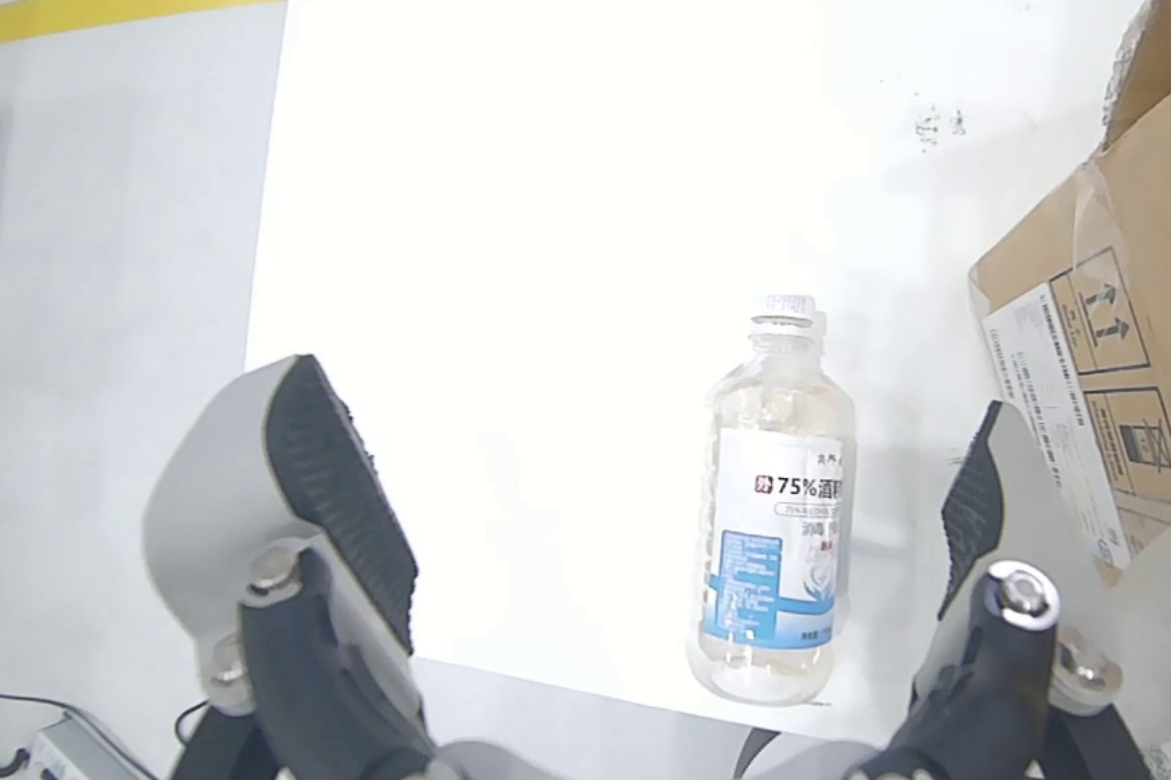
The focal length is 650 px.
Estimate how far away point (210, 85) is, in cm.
117.3
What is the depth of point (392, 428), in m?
0.38
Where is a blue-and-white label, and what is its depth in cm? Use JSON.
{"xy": [779, 486], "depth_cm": 26.9}
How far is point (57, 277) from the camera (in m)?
1.23
